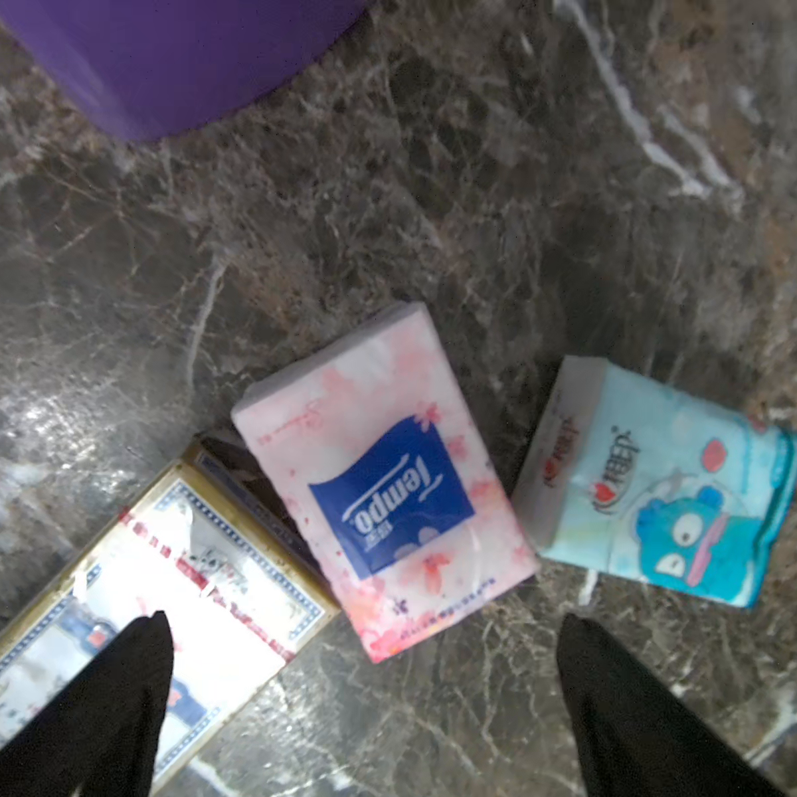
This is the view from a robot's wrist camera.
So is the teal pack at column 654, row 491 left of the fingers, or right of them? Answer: right
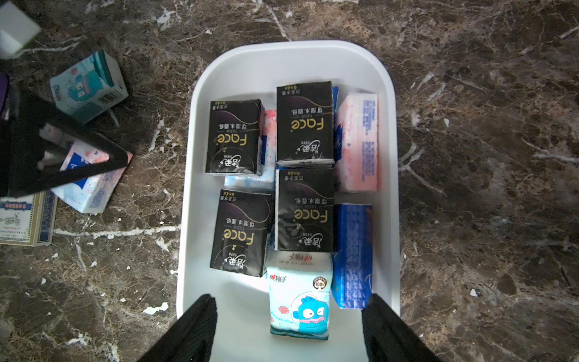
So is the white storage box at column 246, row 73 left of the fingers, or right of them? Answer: left
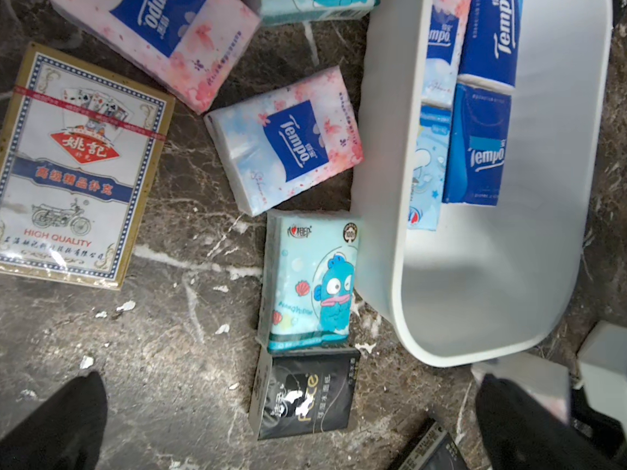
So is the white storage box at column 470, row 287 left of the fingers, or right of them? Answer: right
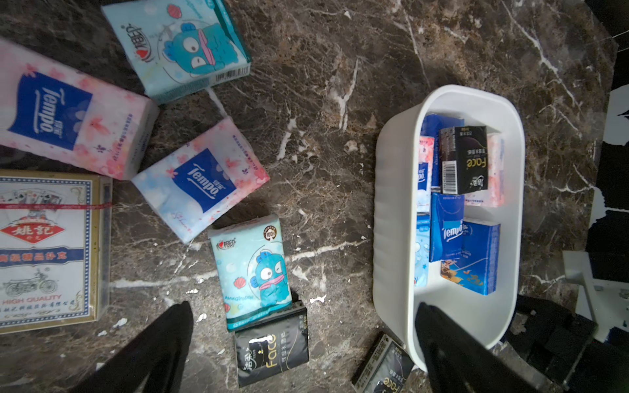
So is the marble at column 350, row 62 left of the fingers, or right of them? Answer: right
